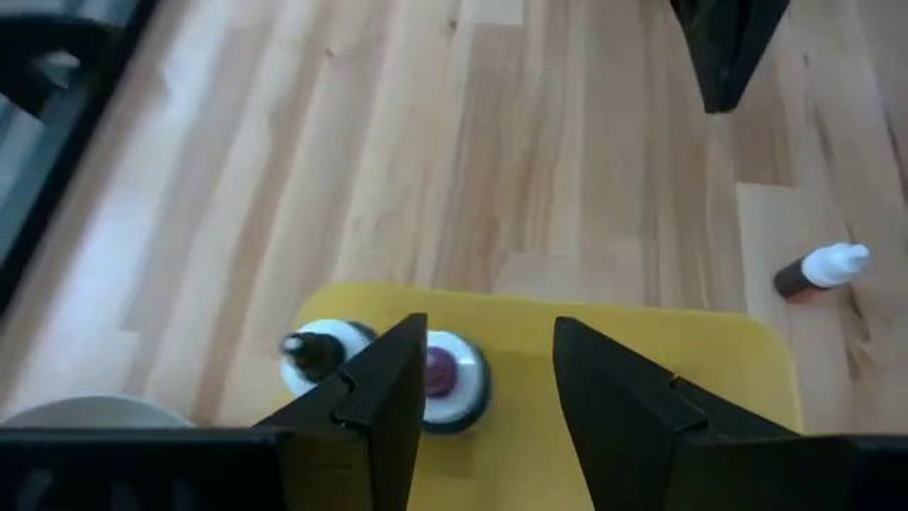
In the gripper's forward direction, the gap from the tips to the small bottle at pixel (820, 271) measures 9.8 cm.
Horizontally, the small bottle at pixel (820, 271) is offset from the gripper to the right.
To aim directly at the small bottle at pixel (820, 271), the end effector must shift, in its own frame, down.
